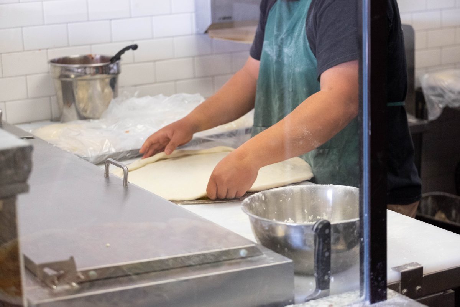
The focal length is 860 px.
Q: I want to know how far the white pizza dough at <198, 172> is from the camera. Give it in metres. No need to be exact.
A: In camera coordinates, the white pizza dough at <198, 172> has a depth of 2.3 m.
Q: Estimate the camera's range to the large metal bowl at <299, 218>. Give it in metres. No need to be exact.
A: The camera depth at the large metal bowl at <299, 218> is 2.1 m.
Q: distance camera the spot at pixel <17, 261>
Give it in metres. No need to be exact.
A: The camera sees the spot at pixel <17, 261> at a depth of 1.7 m.
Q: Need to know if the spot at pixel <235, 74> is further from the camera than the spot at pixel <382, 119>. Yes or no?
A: yes
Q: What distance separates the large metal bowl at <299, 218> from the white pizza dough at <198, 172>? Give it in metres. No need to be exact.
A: From the large metal bowl at <299, 218> to the white pizza dough at <198, 172> it is 0.3 m.
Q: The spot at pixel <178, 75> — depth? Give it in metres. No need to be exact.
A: The image puts the spot at pixel <178, 75> at a depth of 2.8 m.
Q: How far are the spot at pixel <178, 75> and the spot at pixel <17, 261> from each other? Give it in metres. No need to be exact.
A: The distance from the spot at pixel <178, 75> to the spot at pixel <17, 261> is 1.3 m.
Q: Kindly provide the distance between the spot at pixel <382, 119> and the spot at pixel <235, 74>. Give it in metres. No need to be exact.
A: The spot at pixel <235, 74> lies at a distance from the spot at pixel <382, 119> of about 0.8 m.
